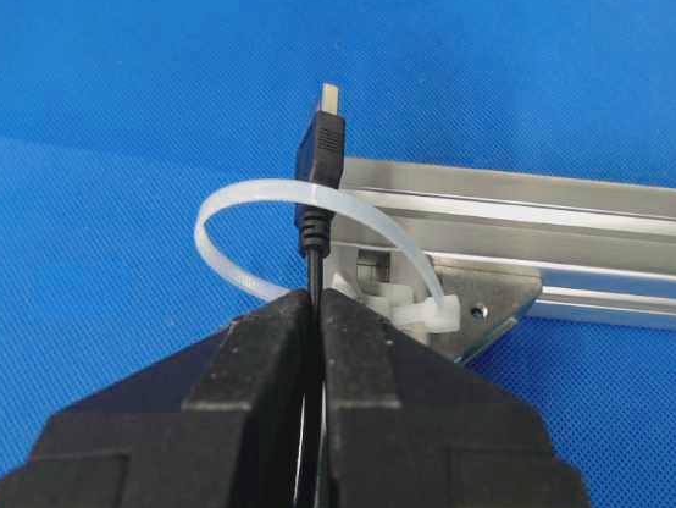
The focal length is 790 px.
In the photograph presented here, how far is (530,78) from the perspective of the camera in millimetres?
278

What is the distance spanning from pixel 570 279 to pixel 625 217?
0.92 inches

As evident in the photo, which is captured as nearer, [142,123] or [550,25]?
[142,123]

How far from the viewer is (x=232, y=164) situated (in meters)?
0.248

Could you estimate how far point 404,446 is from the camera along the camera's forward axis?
3.08 inches

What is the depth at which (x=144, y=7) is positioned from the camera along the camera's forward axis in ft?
0.930

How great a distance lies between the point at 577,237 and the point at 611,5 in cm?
14.0

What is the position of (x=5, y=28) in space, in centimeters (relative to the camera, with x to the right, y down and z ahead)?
(-11.4, -7.7, 27.3)

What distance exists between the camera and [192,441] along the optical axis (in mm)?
77

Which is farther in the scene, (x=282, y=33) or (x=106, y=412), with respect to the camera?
(x=282, y=33)

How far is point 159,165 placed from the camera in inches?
9.62

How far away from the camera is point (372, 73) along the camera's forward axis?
0.898 feet

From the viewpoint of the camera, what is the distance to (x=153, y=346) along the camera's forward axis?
0.212 m

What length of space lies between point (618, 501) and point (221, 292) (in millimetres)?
118

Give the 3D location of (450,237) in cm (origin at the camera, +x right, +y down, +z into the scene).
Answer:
(2.9, -0.4, 20.2)

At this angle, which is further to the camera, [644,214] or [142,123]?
[142,123]

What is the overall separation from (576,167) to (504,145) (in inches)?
0.95

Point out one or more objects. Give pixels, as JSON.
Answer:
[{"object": "wire", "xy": [312, 236]}]
